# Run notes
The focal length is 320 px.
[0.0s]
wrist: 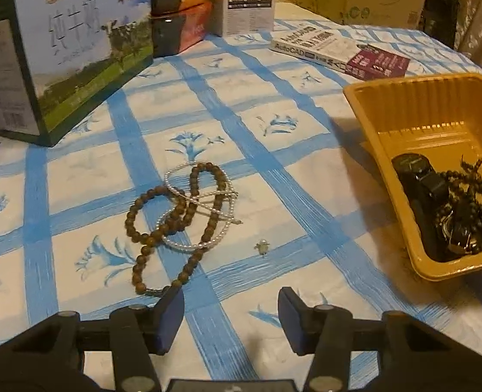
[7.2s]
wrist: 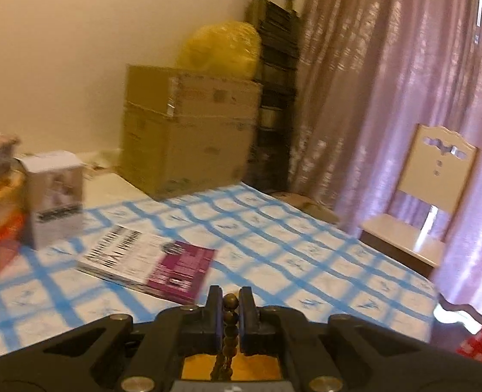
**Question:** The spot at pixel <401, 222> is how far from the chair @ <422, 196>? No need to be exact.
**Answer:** ~17 centimeters

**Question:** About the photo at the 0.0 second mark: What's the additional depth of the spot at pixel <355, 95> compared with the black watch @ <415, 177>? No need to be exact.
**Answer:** ~8 centimeters

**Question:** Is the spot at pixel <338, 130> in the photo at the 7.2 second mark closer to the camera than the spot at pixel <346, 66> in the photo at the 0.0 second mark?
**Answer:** No

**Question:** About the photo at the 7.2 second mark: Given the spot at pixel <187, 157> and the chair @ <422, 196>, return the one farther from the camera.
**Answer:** The chair @ <422, 196>

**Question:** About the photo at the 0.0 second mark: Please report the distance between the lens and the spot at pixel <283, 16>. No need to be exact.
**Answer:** ~83 centimeters

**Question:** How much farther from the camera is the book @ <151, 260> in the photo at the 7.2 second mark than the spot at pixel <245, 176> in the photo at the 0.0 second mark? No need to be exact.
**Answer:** 32 centimeters

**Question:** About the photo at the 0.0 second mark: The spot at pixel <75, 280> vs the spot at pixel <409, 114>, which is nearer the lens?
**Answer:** The spot at pixel <75, 280>

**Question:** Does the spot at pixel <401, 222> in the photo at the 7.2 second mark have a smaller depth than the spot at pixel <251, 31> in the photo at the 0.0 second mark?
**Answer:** No

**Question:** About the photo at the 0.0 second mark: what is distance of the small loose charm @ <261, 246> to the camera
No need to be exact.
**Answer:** ~25 centimeters

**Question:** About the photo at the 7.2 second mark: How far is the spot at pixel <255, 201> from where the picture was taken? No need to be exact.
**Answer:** ~113 centimeters

